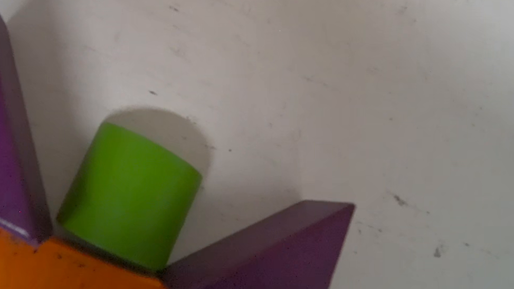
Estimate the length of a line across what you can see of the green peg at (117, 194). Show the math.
Real size: about 3.3 cm
Edges: (75, 176), (184, 223)
Size in the image = sqrt((184 - 75)^2 + (223 - 176)^2) = 119 px
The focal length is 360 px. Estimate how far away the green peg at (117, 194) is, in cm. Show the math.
Distance from the camera = focal length * real size / size in the image = 360 * 3.3 / 119 = 10.0 cm
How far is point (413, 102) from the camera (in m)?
0.15
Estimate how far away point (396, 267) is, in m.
0.14
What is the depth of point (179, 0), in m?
0.12
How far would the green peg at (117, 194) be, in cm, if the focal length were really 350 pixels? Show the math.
Distance from the camera = focal length * real size / size in the image = 350 * 3.3 / 119 = 9.7 cm
